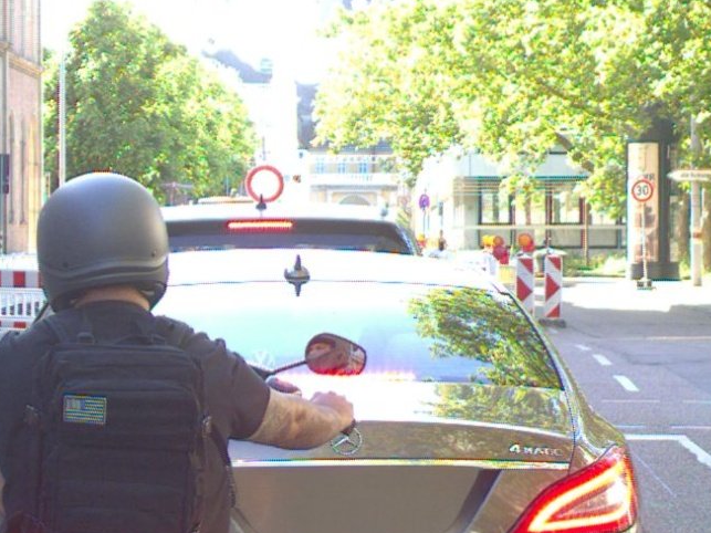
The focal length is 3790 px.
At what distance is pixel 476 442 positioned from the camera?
972cm

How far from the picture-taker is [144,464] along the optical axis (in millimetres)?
7069

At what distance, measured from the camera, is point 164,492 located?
7033mm

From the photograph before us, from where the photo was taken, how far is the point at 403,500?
971cm

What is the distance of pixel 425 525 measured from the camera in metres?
9.70

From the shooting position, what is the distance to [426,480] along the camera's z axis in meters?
9.58

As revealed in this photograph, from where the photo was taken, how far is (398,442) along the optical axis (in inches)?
383

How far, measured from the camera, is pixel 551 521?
9.45 meters
